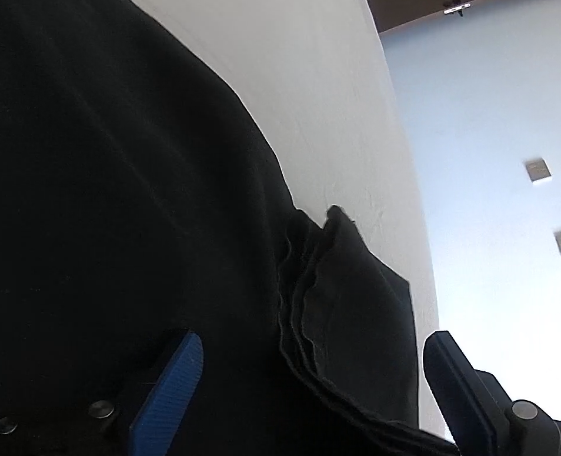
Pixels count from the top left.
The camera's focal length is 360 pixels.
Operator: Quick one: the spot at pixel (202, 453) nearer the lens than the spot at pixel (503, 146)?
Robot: Yes
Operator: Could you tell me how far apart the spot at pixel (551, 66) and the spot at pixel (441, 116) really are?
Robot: ~0.78 m
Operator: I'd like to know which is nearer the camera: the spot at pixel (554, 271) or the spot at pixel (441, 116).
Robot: The spot at pixel (554, 271)
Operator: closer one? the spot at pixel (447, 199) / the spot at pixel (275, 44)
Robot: The spot at pixel (275, 44)
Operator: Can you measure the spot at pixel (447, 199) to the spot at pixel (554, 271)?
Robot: ~0.58 m
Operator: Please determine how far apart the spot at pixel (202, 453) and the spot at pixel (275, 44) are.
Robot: ~0.26 m
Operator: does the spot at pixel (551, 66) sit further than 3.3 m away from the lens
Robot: No
